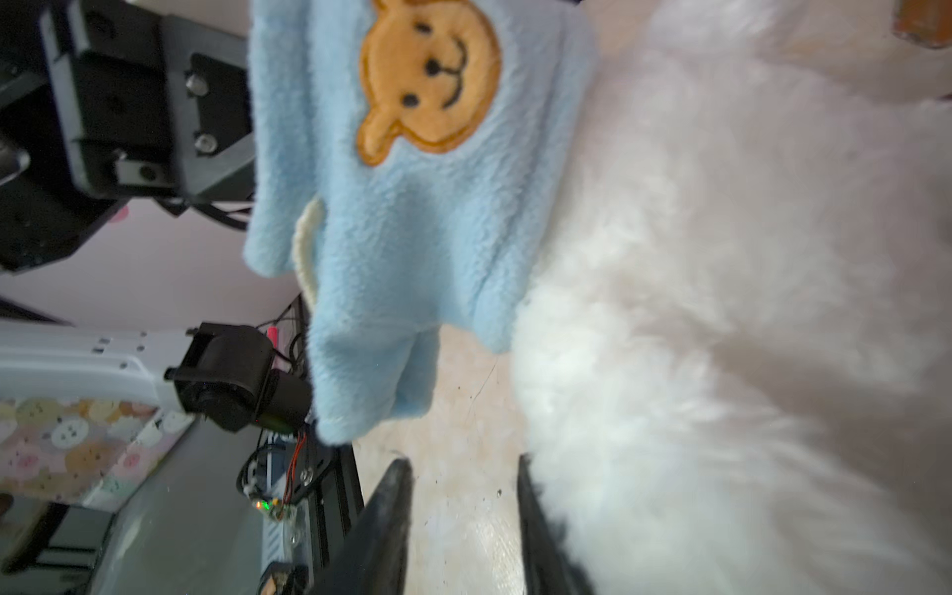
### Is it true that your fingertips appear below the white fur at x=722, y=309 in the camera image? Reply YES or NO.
YES

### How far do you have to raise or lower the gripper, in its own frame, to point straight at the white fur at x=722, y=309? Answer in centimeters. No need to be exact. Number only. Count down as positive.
-6

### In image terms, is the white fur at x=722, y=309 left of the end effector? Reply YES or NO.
NO

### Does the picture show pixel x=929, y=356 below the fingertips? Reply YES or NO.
NO

